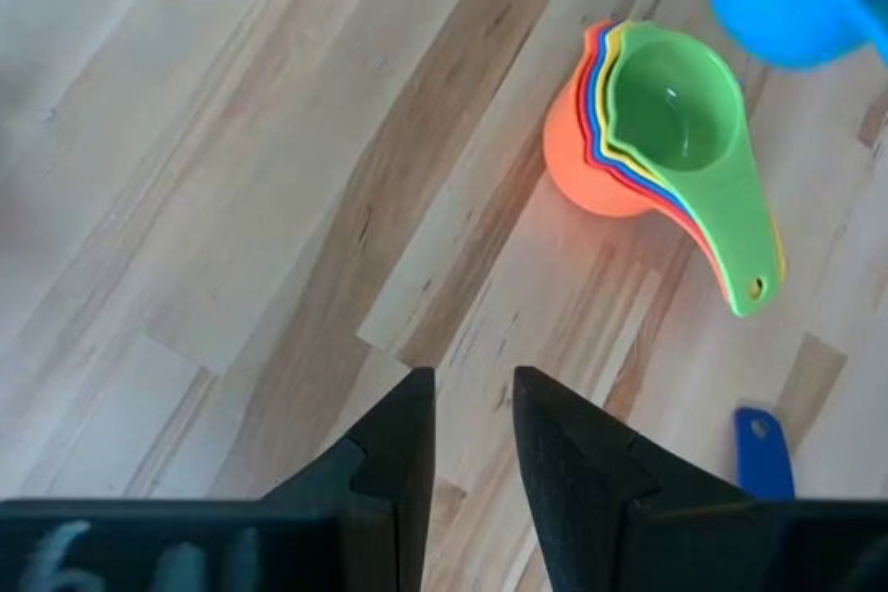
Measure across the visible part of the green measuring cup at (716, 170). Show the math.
True span ≈ 12.7 cm
Edge pixels: (622, 40), (783, 262)
Apparent span = sqrt((783 - 622)^2 + (262 - 40)^2) = 274 px
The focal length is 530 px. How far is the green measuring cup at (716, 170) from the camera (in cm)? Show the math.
Depth = focal length * true span / apparent span = 530 * 12.7 / 274 = 24.6 cm
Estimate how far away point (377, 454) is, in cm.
6.8
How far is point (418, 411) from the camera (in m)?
0.083
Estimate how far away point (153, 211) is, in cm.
25.5
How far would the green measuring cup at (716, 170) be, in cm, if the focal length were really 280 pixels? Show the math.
Depth = focal length * true span / apparent span = 280 * 12.7 / 274 = 13.0 cm
